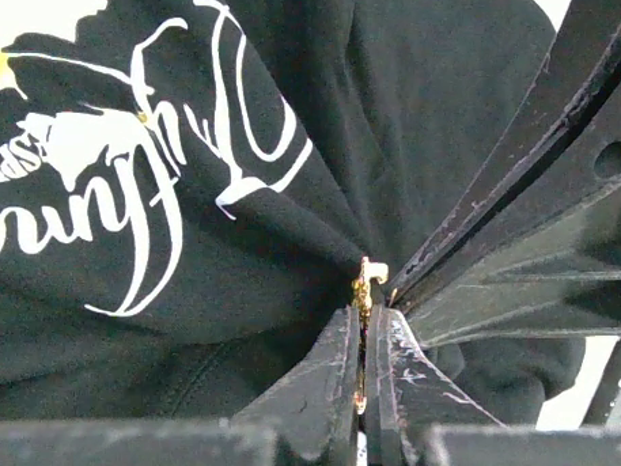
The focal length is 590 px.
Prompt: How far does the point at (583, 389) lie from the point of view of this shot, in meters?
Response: Estimated at 0.298 meters.

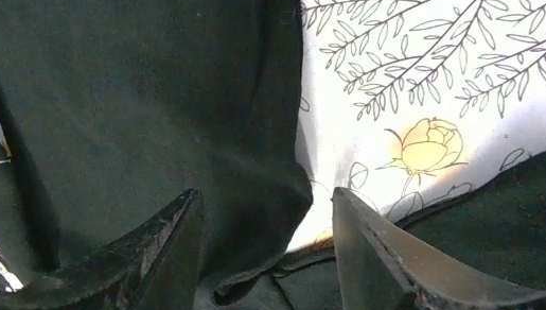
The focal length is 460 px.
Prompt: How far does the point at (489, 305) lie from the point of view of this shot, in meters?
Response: Estimated at 0.043 meters.

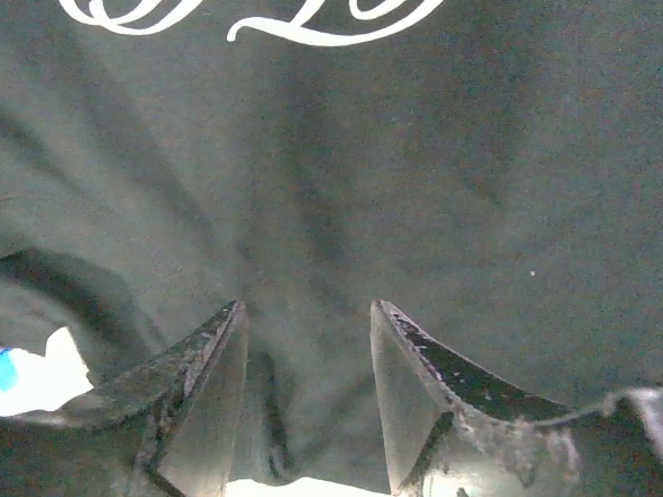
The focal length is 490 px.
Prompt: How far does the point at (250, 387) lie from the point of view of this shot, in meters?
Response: Estimated at 0.200 meters.

